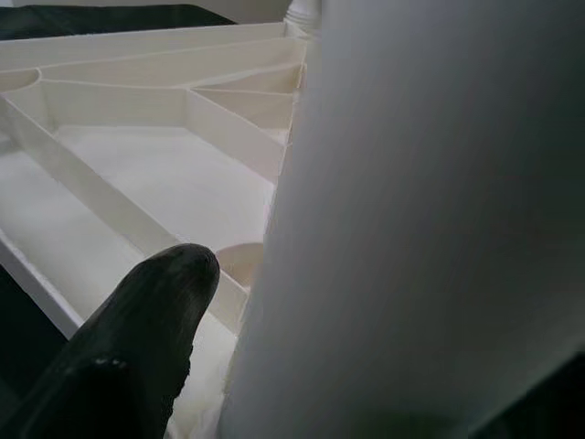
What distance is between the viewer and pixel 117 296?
7.2 centimetres

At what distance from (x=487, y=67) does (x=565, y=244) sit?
2.5cm

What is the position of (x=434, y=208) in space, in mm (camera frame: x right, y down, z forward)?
(19, -1, 49)

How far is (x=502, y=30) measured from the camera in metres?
0.043

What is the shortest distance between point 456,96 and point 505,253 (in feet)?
0.070

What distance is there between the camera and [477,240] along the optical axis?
4.8 centimetres

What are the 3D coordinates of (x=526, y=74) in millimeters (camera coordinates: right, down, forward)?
(27, -17, 43)

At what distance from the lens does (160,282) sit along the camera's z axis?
0.072 metres

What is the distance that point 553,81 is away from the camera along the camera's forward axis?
42 mm

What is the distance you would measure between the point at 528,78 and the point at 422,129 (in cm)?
1.3

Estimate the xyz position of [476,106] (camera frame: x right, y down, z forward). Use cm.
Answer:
(2.3, -1.4, 4.7)

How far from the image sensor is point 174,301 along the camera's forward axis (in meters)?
0.070

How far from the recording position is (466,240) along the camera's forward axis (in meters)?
0.049

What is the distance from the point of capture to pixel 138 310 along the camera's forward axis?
6.5 centimetres

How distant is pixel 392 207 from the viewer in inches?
2.08
